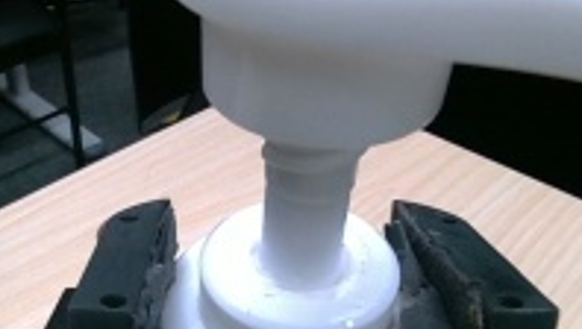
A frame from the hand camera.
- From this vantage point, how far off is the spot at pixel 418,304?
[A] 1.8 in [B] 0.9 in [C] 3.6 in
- C
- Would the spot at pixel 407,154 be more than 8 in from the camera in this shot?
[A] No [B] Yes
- B
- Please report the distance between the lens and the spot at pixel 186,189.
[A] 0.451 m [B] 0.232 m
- A
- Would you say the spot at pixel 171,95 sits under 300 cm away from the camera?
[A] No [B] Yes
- B
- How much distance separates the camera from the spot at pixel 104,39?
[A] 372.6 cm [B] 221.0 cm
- B
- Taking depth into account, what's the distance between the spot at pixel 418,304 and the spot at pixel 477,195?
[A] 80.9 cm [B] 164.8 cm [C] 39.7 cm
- C
